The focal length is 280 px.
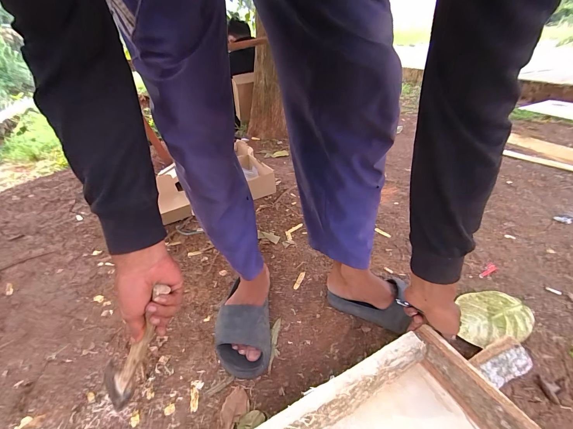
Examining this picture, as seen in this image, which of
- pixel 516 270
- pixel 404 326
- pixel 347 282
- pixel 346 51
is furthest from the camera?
pixel 516 270

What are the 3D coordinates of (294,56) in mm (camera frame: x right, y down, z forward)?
(13, -264, 462)

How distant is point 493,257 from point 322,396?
0.671 meters

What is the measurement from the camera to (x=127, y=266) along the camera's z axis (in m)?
0.350

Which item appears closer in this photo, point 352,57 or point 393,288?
point 352,57

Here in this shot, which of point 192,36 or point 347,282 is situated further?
point 347,282

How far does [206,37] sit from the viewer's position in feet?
1.230

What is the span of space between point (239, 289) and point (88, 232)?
715 millimetres

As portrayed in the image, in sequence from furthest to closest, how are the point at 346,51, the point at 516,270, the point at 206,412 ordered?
1. the point at 516,270
2. the point at 206,412
3. the point at 346,51

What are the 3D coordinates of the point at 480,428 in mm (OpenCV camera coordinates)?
(295, 326, 420)

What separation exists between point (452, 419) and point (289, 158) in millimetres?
1244

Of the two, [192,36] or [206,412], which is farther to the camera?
[206,412]

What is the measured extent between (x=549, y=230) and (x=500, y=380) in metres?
0.625

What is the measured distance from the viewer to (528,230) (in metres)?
0.885

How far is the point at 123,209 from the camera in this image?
12.78 inches

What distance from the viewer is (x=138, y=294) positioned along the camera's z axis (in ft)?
1.162

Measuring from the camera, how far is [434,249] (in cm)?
36.0

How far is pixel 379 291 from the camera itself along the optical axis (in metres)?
0.599

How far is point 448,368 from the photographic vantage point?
0.454 metres

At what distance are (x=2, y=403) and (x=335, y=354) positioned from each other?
0.658m

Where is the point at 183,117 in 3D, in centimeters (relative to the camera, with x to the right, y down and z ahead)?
(-14.3, -13.5, 38.7)

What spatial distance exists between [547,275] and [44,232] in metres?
1.634

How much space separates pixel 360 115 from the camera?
44.1 centimetres
